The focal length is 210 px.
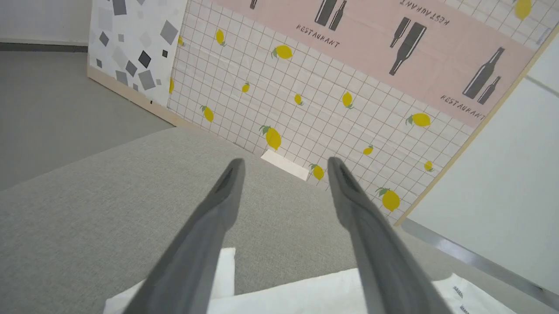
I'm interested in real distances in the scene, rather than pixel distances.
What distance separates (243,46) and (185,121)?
0.49 m

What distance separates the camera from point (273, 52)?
2.858ft

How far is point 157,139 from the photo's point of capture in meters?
0.41

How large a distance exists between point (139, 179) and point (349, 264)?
325mm

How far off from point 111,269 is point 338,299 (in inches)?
9.31

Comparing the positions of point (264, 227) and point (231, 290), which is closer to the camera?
point (231, 290)

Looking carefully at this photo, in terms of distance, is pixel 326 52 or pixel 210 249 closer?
pixel 210 249

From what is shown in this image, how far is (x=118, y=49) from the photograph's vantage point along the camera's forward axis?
106.2cm

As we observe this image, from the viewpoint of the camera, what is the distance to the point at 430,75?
0.76 meters

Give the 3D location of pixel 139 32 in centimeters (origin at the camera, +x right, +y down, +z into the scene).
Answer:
(-65.3, -55.4, 99.1)

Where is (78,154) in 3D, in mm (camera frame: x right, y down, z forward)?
(-727, 21, 754)

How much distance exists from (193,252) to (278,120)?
0.92 metres

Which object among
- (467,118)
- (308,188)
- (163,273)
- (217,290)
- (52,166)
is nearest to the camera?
(163,273)

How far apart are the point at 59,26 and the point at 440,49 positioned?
202.6cm

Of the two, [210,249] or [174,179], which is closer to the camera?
[210,249]

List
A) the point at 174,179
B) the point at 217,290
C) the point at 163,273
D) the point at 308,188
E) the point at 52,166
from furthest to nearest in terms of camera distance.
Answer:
the point at 52,166 → the point at 308,188 → the point at 174,179 → the point at 217,290 → the point at 163,273

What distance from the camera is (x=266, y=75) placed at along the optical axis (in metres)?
0.91

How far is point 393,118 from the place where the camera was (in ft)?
2.73

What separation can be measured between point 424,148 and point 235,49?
87.5 centimetres

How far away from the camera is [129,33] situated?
1.01 m

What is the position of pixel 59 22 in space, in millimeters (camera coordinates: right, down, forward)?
(-1340, -772, 1227)

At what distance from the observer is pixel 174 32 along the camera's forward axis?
37.35 inches

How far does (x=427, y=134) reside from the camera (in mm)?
817
